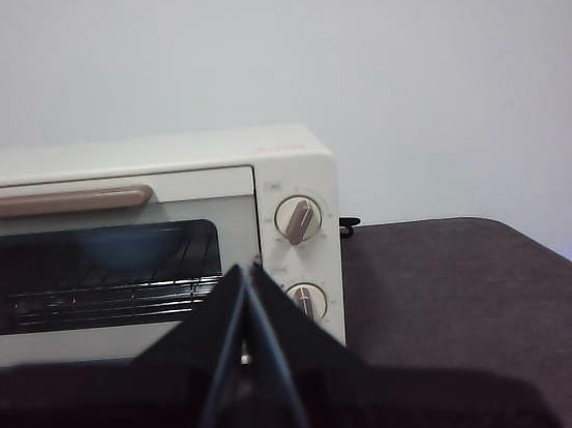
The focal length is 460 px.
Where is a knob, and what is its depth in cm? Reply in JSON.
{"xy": [297, 214], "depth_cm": 35.8}
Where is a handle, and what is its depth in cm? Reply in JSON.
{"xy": [136, 195], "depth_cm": 34.1}
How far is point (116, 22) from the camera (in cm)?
70.5
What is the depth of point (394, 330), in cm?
48.1
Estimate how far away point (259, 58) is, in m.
0.729
